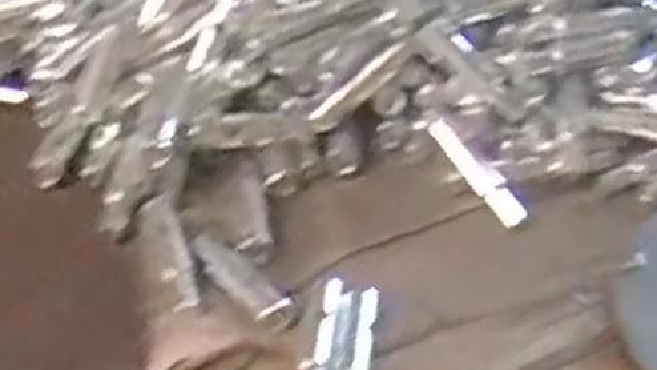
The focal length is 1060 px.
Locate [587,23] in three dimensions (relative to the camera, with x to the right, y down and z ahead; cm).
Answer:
(10.5, -6.6, 41.8)

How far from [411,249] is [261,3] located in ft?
0.394

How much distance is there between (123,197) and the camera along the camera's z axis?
39.9 cm

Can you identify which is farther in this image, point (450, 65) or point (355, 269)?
point (450, 65)

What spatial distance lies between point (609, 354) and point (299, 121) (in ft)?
0.503

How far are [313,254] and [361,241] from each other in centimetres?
1.8

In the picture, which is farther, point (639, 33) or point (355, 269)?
point (639, 33)

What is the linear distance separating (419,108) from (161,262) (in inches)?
4.74

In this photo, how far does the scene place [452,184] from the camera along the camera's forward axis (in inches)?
15.78

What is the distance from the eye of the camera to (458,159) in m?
0.401

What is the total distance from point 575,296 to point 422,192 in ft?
0.239

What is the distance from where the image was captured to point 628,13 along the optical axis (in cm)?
42.7

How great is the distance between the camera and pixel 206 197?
40.9 centimetres

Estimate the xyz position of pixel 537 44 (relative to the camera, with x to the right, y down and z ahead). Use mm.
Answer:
(82, -55, 408)

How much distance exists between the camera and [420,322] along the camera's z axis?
36.3cm

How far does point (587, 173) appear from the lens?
406 mm

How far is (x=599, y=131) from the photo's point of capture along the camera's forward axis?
408 millimetres

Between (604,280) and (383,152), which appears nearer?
(604,280)

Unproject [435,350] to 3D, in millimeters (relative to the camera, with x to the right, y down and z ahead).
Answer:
(36, 55, 350)

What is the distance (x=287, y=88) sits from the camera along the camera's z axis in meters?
0.423

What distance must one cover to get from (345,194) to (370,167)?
0.78 inches
